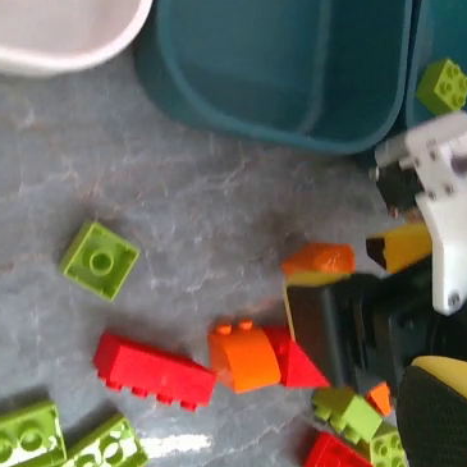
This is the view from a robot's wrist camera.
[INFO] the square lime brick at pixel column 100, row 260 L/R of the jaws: left
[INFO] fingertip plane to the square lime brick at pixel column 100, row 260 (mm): 163
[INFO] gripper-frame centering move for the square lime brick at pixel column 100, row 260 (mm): 39 left and 81 down
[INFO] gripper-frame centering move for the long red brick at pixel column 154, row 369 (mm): 9 left and 132 down
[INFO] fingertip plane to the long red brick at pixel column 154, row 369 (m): 0.13
